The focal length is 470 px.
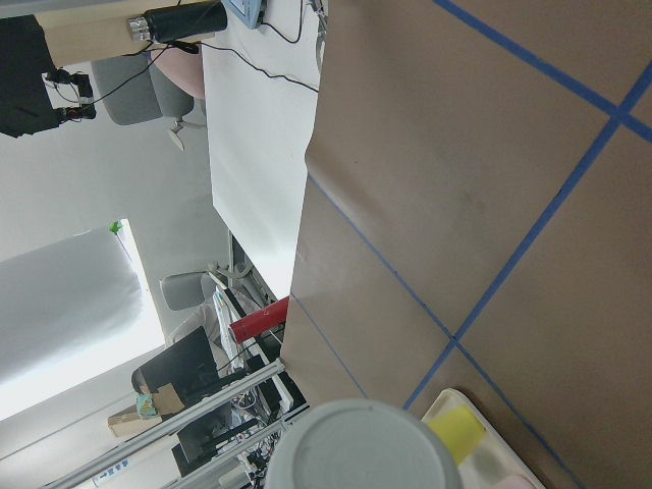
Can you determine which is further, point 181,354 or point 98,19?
point 181,354

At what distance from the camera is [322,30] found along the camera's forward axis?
2.742ft

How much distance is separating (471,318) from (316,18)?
23.34 inches

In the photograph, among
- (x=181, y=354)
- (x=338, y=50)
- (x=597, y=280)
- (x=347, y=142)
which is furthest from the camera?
(x=181, y=354)

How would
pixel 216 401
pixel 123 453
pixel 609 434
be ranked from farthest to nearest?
pixel 216 401
pixel 123 453
pixel 609 434

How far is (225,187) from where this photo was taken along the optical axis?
1630mm

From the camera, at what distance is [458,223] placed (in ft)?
1.95

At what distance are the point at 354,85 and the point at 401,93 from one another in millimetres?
98

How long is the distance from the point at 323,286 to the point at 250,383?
570 millimetres

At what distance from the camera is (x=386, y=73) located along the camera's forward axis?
601mm

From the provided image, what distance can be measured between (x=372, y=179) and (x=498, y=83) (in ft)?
0.89

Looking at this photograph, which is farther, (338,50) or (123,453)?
(123,453)

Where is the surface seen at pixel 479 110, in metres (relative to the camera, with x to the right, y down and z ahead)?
(0.163, -0.142, 0.504)

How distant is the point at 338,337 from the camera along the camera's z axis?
1.04 metres

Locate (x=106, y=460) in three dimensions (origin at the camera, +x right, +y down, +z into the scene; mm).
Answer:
(-569, 562, 1210)

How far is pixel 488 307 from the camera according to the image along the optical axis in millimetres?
606

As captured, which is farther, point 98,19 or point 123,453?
point 123,453

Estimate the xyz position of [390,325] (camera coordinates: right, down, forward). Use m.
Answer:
(0.112, 0.146, 0.831)

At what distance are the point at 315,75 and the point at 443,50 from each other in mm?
457

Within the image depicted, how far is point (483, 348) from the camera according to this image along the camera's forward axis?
64.5 centimetres

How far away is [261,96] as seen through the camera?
1152 millimetres

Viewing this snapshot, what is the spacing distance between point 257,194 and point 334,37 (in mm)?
796

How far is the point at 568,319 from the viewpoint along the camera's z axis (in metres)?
0.51
